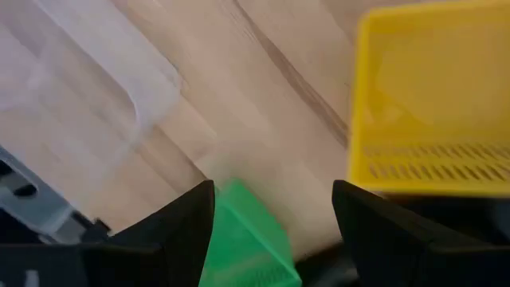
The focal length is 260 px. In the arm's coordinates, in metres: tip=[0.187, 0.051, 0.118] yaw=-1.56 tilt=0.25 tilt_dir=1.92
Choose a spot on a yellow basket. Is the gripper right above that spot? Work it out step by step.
Yellow basket: at (434, 104)
Where the gripper would land: (299, 105)
Error right in the picture ≈ 0.101 m
Error up in the picture ≈ 0.010 m
Picture right, in the arm's axes = (cos(yaw), sin(yaw)) = (cos(-1.56), sin(-1.56)) = (0.011, -1.000)
Picture up, in the arm's axes = (-sin(yaw), cos(yaw)) = (1.000, 0.011)
Move = error right · picture right + error up · picture up = 0.101 · (0.011, -1.000) + 0.010 · (1.000, 0.011) = (0.011, -0.101) m
New position = tip + move = (0.187, 0.051) + (0.011, -0.101) = (0.198, -0.050) m
Length of the move = √(0.011² + (-0.101)²) = 0.102 m
Lined up (within 0.02 m)? 0.102 ≥ 0.02, so no
